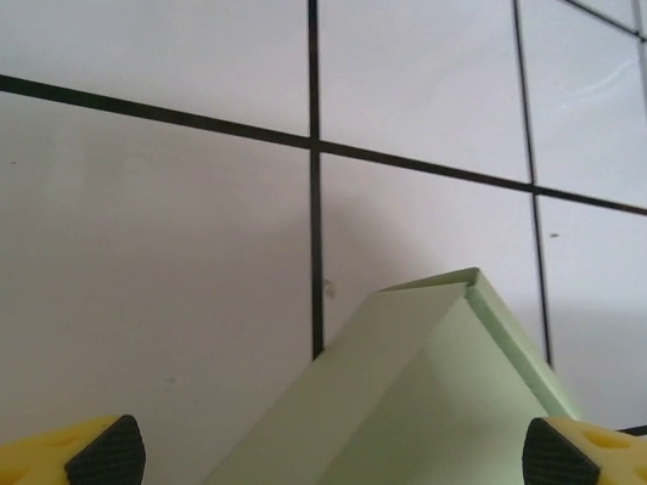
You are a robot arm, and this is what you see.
Measure the straight-line distance from the spot at x=37, y=22 to the spot at x=79, y=275. [mm]
62 mm
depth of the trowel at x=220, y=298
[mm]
I can't spot any trowel.
How far off is the spot at x=157, y=96 from whoever took this picture? [mm]
127 mm
depth of the box at x=426, y=384
[mm]
100 mm
